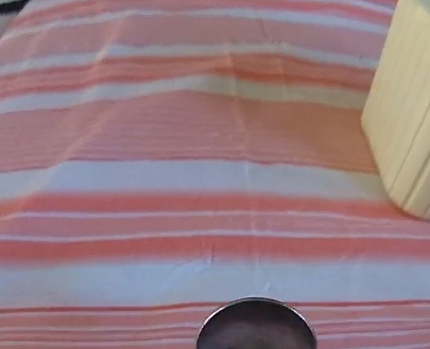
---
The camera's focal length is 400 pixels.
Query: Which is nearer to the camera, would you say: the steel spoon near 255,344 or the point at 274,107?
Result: The steel spoon near 255,344
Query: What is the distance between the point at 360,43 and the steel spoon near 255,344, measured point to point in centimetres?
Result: Around 42.0 cm
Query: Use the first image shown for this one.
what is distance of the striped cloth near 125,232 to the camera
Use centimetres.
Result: Around 23.0 cm
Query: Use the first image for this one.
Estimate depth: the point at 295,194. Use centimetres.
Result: Around 25.6 cm
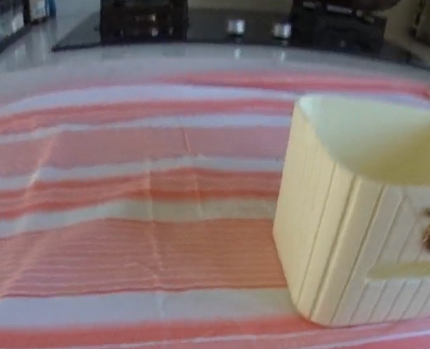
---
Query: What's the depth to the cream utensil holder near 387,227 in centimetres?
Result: Around 21.5 cm
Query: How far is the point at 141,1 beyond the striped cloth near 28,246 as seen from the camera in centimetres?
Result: Around 51.1 cm
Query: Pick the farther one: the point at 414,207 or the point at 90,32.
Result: The point at 90,32
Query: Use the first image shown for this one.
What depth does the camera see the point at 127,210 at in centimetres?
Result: Around 24.2 cm
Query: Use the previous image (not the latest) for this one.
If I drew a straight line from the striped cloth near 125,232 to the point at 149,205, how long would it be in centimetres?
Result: Around 2.4 cm
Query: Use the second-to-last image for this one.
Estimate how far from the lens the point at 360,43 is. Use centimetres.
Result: Around 44.1 cm
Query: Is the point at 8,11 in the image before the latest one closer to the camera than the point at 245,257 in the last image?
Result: No
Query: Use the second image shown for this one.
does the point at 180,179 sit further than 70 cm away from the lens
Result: No
